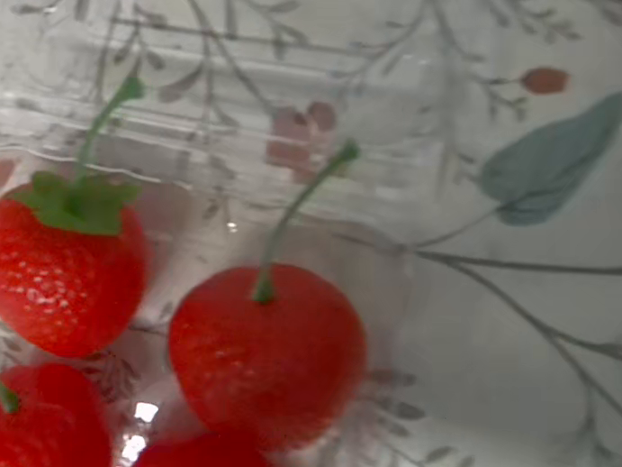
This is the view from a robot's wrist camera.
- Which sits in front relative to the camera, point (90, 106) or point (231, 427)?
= point (231, 427)
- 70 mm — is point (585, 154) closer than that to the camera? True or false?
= false
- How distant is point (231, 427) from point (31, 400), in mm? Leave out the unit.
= 45
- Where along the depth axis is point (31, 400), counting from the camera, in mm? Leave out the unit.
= 125
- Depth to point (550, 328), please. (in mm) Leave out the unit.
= 162
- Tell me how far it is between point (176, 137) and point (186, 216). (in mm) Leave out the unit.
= 19
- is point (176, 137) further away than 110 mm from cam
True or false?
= true
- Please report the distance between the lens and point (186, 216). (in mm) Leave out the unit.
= 153
